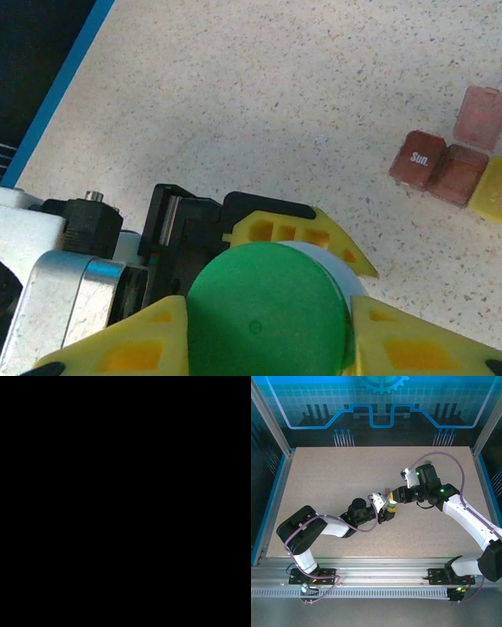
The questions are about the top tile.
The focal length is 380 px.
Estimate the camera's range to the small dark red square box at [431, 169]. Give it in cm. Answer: 26.3 centimetres
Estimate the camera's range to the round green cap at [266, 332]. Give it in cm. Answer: 7.3 centimetres
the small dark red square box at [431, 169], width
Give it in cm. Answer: 2.9 centimetres
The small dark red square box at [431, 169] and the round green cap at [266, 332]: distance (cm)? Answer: 22.4 centimetres
